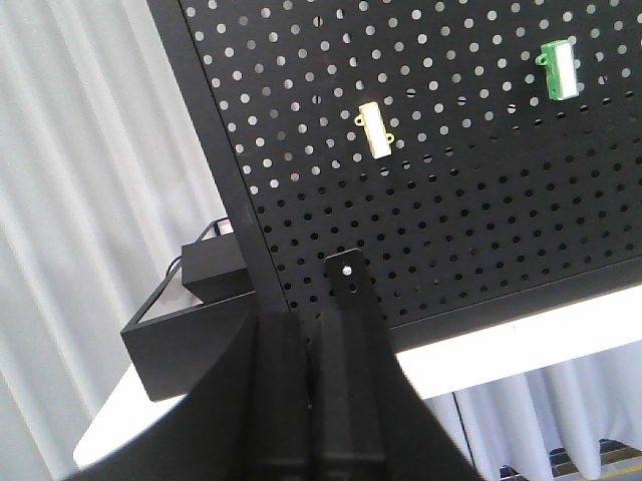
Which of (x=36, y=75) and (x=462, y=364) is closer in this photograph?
(x=462, y=364)

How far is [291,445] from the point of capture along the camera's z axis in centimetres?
7.1

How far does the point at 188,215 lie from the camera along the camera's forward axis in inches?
46.15

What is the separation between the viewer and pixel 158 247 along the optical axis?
1156mm

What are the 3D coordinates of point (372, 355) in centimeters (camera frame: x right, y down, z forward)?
(1.2, 2.5, 9.3)

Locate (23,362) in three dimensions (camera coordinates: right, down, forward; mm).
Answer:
(-688, 343, 1200)

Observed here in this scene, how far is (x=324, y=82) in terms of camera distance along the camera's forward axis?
1.134 feet

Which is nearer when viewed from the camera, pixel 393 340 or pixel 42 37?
pixel 393 340

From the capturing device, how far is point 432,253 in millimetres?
376

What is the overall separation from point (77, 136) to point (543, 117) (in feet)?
3.308

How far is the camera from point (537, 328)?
0.382m

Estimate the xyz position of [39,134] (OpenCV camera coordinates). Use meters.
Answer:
(-0.583, -0.183, 1.076)

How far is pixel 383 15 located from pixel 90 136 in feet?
3.075

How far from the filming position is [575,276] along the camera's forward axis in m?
0.381

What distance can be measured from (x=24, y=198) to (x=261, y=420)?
4.008 feet

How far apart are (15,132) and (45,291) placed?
1.193ft

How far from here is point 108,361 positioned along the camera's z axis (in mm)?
1198

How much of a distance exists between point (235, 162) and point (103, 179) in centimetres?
87.9

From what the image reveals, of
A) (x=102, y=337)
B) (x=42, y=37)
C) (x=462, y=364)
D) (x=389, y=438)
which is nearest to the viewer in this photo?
(x=389, y=438)

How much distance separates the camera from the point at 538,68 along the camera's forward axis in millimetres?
344

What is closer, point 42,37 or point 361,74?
point 361,74

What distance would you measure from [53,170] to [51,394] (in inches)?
21.69

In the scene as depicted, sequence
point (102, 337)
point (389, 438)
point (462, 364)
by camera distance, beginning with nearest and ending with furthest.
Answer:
1. point (389, 438)
2. point (462, 364)
3. point (102, 337)
